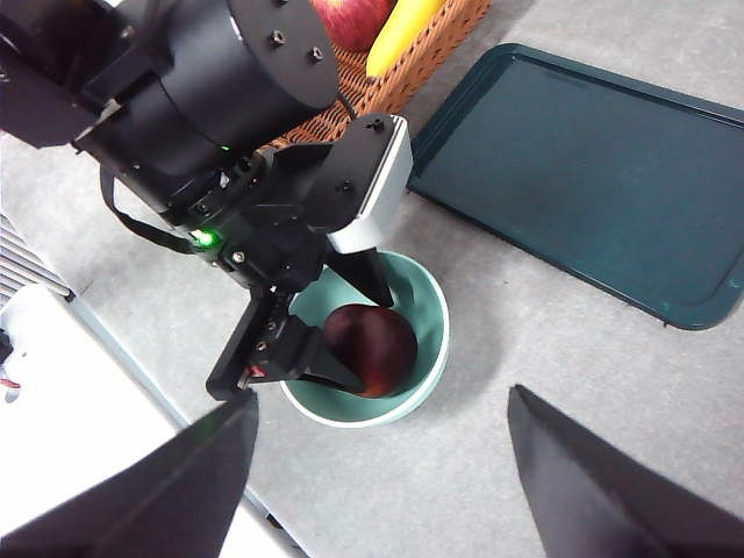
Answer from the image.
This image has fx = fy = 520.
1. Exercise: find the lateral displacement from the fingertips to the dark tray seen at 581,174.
Right: 149 millimeters.
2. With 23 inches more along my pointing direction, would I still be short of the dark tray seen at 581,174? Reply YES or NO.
NO.
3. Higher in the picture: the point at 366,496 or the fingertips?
The fingertips.
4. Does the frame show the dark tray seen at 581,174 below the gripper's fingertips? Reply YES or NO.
NO.
